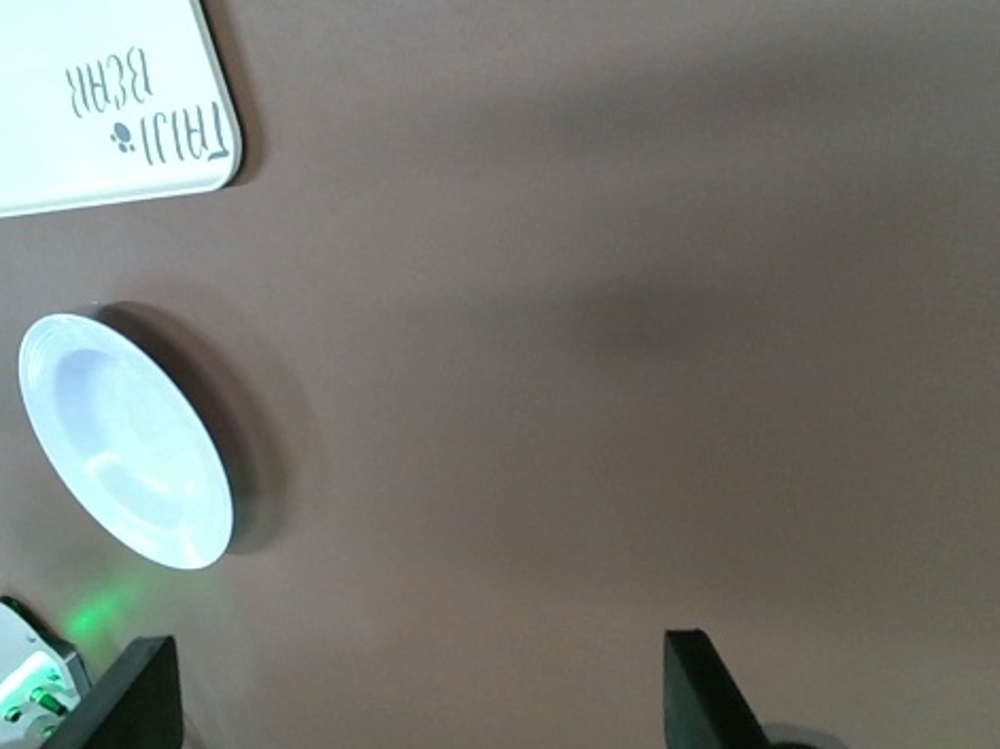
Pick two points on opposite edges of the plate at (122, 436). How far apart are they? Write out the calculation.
Real span: about 21.7 cm
Edge pixels: (36, 322), (213, 558)
Span in pixels = sqrt((213 - 36)^2 + (558 - 322)^2) = 295 px
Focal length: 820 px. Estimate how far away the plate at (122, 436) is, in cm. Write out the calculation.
Depth = focal length * real span / span in pixels = 820 * 21.7 / 295 = 60.3 cm
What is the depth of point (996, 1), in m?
0.265
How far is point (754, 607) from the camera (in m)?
0.424
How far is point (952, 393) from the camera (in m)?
0.327
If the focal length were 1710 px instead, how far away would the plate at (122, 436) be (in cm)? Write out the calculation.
Depth = focal length * real span / span in pixels = 1710 * 21.7 / 295 = 125.8 cm
